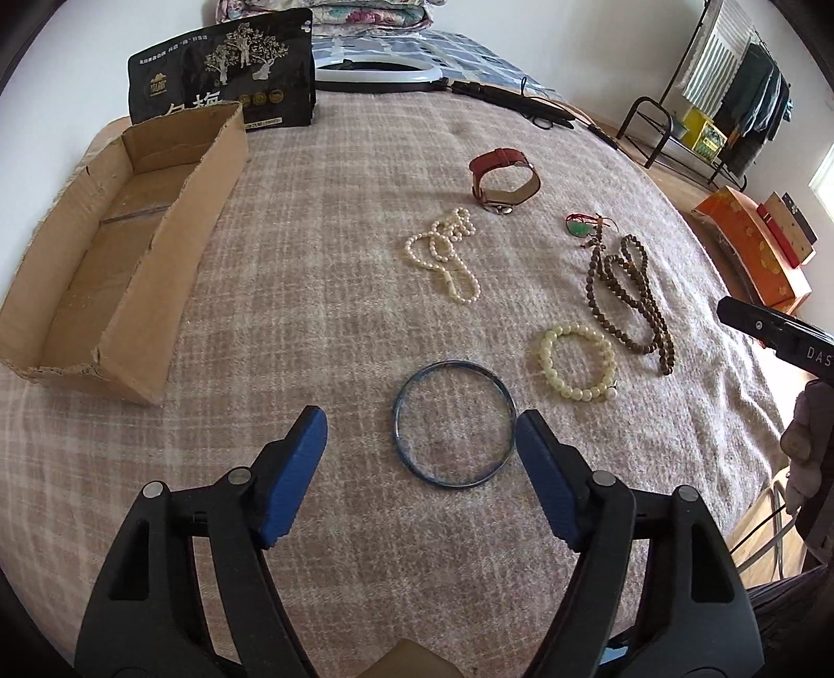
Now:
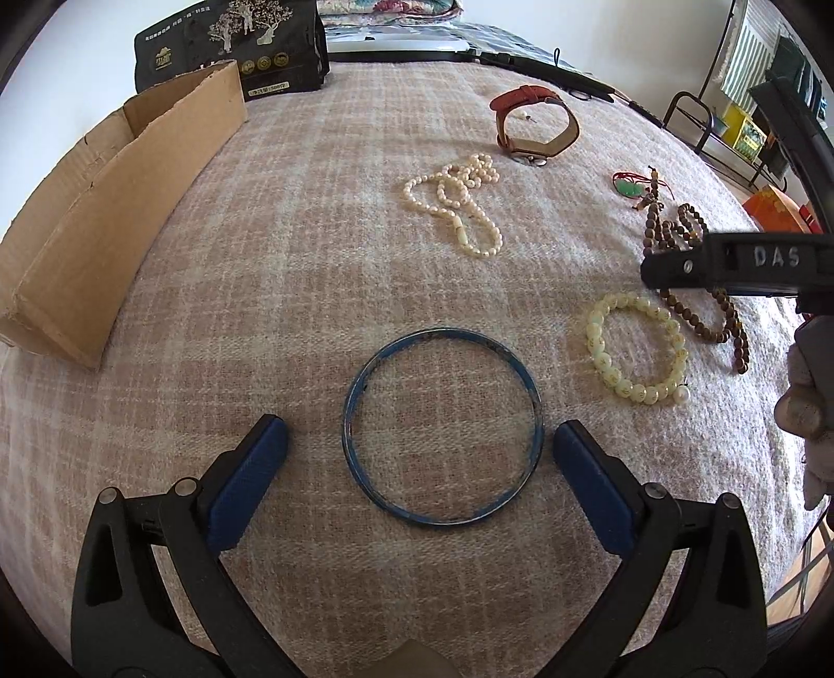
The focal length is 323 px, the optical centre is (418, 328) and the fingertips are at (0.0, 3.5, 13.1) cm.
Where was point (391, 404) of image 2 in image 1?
[418, 410]
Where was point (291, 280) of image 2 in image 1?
[332, 326]
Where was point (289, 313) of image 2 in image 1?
[335, 351]
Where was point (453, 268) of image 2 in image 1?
[447, 314]
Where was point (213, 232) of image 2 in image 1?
[251, 282]
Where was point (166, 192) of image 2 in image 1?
[197, 241]
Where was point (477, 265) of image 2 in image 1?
[463, 310]
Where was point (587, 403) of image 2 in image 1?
[543, 401]
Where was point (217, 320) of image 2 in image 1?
[276, 359]
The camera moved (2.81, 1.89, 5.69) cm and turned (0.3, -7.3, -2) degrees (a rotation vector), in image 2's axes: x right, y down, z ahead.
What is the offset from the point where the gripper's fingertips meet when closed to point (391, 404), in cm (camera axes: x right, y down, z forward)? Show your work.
In image 1: (418, 410)
Lens distortion: small
Without the rotation = (418, 410) rotated by (-0.3, 7.3, 2) degrees = (456, 413)
Shift in x = 456 - 391 = 65 px
Pixels from centre = 456 - 418 = 38 px
Depth = (focal length * move right - pixels from centre * move ahead) / shift = (323 * 2.81 - 38 * 5.69) / 65 = (907.63 - 216.22) / 65 = 691.41 / 65 = 10.6 cm
Right of the camera = (x - centre x) * depth / focal length = (391 - 418) * 10.6 / 323 = -0.9 cm
Down from the camera = (y - centre y) * depth / focal length = (404 - 328) * 10.6 / 323 = 2.5 cm
From the fingertips = (right, down, depth) - fingertips = (-0.9, 2.5, 10.6) - (0.0, 3.5, 13.1) = (-0.9, -1.0, -2.5) cm
Between the fingers? maybe
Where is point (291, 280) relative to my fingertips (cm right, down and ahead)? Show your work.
In image 1: (332, 326)
Lens distortion: small
Without the rotation = (332, 326) rotated by (-0.3, 7.3, 2) degrees = (375, 326)
Shift in x = 375 - 291 = 84 px
Pixels from centre = 375 - 418 = -43 px
Depth = (focal length * move right - pixels from centre * move ahead) / shift = (323 * 2.81 - (-43) * 5.69) / 84 = (907.63 - (-244.67)) / 84 = 1152.3 / 84 = 13.7 cm
Right of the camera ~ -5.7 cm
Down from the camera ~ -2.2 cm
From the fingertips = (right, down, depth) - fingertips = (-5.7, -2.2, 13.7) - (0.0, 3.5, 13.1) = (-5.7, -5.7, 0.6) cm
Between the fingers? no
